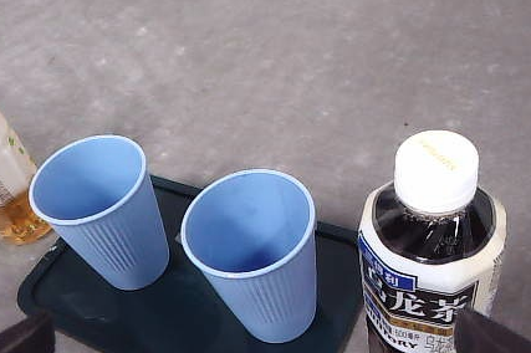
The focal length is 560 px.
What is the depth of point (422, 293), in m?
0.234
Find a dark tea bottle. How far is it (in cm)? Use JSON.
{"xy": [433, 231], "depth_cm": 22.4}
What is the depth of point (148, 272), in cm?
43.9
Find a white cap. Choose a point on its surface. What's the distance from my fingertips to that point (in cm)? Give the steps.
Where the fingertips would meet: at (258, 327), depth ~ 12.3 cm
White cap: at (435, 182), depth ~ 21.1 cm
Ahead = object depth - fingertip depth = 21.1 - 12.3 = 8.8 cm
Right of the fingertips ~ 6.7 cm
Down from the fingertips ~ -3.4 cm
Distance = sqrt(ahead**2 + right**2 + down**2) = sqrt(8.8**2 + 6.7**2 + (-3.4)**2) = 11.6 cm
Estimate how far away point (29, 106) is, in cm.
64.7
